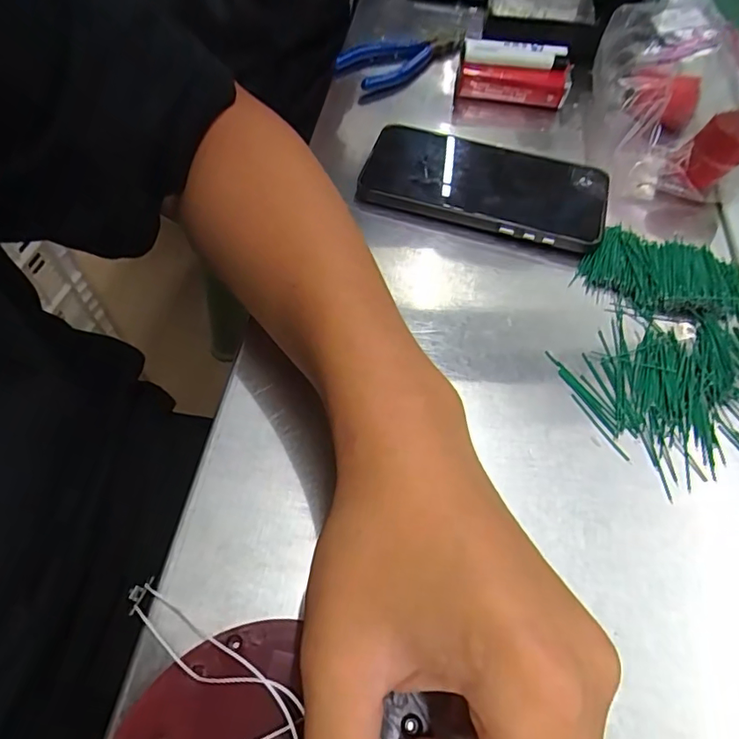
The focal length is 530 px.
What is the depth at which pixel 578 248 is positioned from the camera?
336 mm

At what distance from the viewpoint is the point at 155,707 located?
19.8 cm

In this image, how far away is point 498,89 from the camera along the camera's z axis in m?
0.420

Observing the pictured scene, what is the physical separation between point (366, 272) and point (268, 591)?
14.6 cm

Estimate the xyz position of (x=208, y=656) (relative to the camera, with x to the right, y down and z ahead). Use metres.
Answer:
(-0.063, 0.112, 0.206)

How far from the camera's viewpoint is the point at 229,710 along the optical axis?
0.657 feet

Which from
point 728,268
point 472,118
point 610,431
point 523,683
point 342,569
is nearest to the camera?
point 523,683

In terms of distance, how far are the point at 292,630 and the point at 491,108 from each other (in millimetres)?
413

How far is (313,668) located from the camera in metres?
0.155

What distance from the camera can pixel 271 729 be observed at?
196 mm

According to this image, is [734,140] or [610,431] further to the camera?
[734,140]

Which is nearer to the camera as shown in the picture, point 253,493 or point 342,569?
point 342,569

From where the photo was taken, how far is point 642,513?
0.253 m

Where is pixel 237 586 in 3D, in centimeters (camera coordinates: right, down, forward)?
(-5.7, 9.4, 22.7)

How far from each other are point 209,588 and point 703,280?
1.051ft

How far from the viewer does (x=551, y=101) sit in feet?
1.383

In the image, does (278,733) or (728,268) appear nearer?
(278,733)

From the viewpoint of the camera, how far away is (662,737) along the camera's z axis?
0.682ft

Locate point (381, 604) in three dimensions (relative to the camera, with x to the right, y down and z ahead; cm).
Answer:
(0.3, 6.9, 15.4)

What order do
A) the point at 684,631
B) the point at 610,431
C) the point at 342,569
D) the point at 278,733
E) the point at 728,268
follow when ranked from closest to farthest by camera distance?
the point at 342,569, the point at 278,733, the point at 684,631, the point at 610,431, the point at 728,268

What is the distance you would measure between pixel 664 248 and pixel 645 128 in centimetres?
9.2

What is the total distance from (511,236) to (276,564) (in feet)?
0.804

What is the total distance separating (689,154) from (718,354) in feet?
0.507
